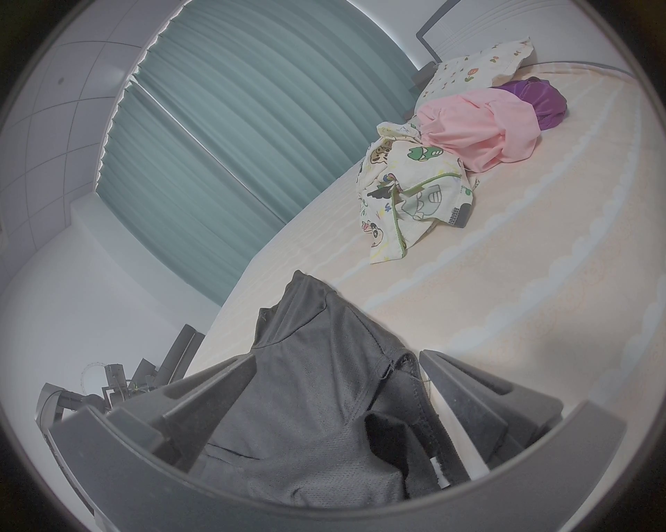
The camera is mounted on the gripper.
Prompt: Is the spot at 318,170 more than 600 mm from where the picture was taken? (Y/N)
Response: Y

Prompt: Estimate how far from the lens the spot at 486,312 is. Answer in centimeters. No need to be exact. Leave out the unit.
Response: 10

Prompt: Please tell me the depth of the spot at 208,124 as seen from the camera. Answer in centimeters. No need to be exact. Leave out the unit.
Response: 108

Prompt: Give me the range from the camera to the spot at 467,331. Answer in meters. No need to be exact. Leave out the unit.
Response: 0.10

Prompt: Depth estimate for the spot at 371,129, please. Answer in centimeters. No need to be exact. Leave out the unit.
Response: 121

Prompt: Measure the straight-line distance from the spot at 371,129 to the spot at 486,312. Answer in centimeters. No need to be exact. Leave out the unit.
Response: 160

